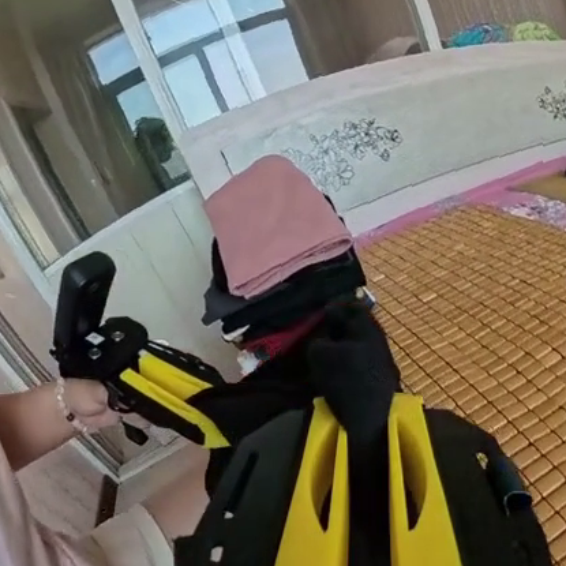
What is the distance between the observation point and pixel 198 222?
1280 millimetres

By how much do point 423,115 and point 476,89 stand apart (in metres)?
0.23

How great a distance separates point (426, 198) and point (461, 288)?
53.9 cm

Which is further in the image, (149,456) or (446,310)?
(149,456)

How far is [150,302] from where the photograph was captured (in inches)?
52.47

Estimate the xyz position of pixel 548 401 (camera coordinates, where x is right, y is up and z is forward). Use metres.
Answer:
(0.340, -0.137, 0.391)

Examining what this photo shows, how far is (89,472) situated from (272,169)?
1.42 meters

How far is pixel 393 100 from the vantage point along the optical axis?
1.09 metres

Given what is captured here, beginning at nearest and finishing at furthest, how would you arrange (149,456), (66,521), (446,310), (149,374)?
(149,374) < (446,310) < (66,521) < (149,456)

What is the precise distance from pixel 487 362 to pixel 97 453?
164.5cm

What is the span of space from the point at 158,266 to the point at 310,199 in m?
0.75

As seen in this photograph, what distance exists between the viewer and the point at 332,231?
671mm

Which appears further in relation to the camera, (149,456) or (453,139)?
(149,456)

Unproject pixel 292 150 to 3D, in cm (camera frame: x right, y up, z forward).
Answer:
(1.6, 38.1, 110.3)

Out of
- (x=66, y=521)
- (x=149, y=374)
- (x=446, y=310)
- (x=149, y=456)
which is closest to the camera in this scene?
(x=149, y=374)

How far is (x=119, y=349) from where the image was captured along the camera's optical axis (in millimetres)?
306

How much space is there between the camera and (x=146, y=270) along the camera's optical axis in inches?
51.28

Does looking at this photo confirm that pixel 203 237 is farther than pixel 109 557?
Yes

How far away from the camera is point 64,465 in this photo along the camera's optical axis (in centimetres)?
132.6

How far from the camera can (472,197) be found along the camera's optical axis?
1129 millimetres

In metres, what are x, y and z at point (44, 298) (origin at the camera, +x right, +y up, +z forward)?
(-0.858, -0.003, 1.278)

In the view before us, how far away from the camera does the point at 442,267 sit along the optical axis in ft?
2.66

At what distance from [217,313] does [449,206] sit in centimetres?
79.8
